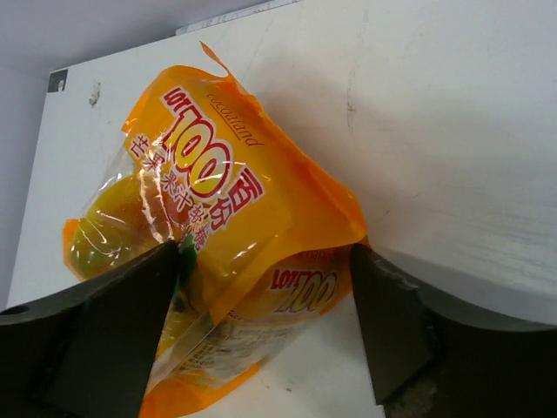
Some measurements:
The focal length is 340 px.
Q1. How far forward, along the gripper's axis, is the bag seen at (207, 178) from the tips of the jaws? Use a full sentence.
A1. Along the tool axis, the bag seen at (207, 178) sits beyond the tool tip by 0.7cm.

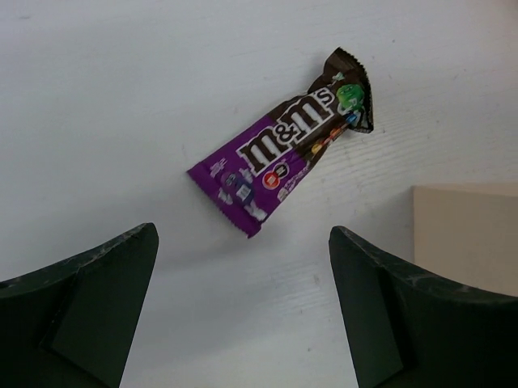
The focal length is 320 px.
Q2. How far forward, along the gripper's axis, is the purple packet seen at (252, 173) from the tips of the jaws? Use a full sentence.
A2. Along the tool axis, the purple packet seen at (252, 173) sits beyond the tool tip by 6.2cm.

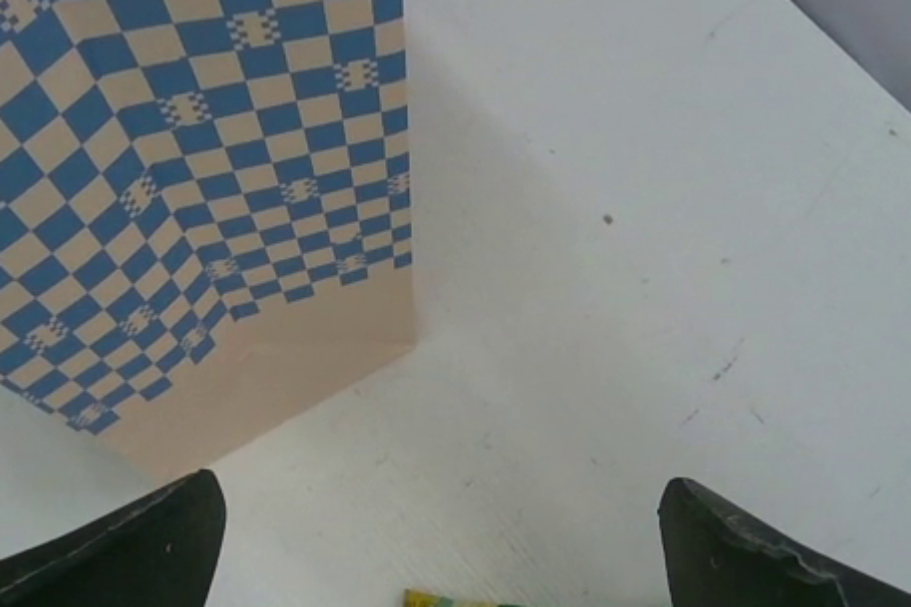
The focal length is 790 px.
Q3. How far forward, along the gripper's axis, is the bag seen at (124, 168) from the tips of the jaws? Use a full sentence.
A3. Along the tool axis, the bag seen at (124, 168) sits beyond the tool tip by 10.3cm.

